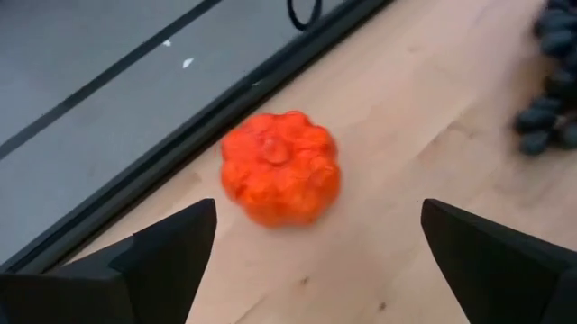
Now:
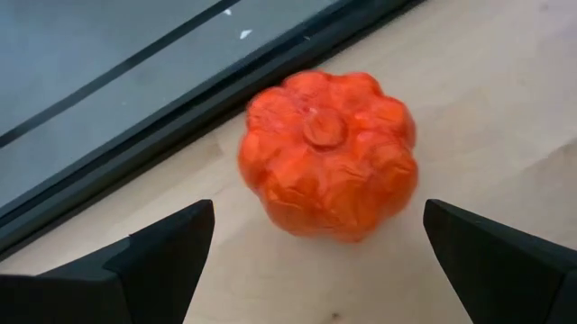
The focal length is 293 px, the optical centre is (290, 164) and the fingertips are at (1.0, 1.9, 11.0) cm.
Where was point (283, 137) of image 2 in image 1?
[250, 161]
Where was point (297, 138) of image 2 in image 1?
[260, 160]
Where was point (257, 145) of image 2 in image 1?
[233, 169]
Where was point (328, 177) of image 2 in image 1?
[284, 183]
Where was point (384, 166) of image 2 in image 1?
[317, 170]
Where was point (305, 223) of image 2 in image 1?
[273, 215]
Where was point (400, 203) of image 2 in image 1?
[334, 193]
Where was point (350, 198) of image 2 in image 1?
[300, 194]
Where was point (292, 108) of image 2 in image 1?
[253, 141]
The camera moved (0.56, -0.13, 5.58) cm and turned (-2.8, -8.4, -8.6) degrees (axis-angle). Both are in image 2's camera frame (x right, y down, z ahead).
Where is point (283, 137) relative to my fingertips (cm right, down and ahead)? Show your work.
Match in image 1: (250, 161)
Lens distortion: small
Without the rotation = (250, 161) rotated by (2.8, 8.4, 8.6) degrees = (295, 144)
Disparity in x = 295 - 283 = 12 px
Pixels from centre = 295 - 290 = 5 px
Depth = (focal length * move right - pixels from centre * move ahead) / disparity = (293 * 0.56 - 5 * 5.58) / 12 = (164.08 - 27.9) / 12 = 136.18 / 12 = 11.3 cm
Right of the camera = (x - centre x) * depth / focal length = (283 - 290) * 11.3 / 293 = -0.3 cm
Down from the camera = (y - centre y) * depth / focal length = (137 - 164) * 11.3 / 293 = -1.0 cm
Offset = (right, down, depth) - fingertips = (-0.3, -1.0, 11.3) - (1.0, 1.9, 11.0) = (-1.3, -2.9, 0.3) cm
If I closed now, would that point be between the fingertips? no
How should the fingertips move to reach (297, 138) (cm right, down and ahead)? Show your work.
Match in image 1: (260, 160)
Lens distortion: small
Without the rotation = (260, 160) rotated by (2.8, 8.4, 8.6) degrees = (305, 145)
Disparity in x = 305 - 297 = 8 px, too small to triangulate
Depth by eye: about 10.7 cm
Right of the camera = (x - centre x) * depth / focal length = (297 - 290) * 10.7 / 293 = 0.3 cm
Down from the camera = (y - centre y) * depth / focal length = (138 - 164) * 10.7 / 293 = -0.9 cm
Offset = (right, down, depth) - fingertips = (0.3, -0.9, 10.7) - (1.0, 1.9, 11.0) = (-0.7, -2.8, -0.3) cm
If I closed now, would that point be between the fingertips? no
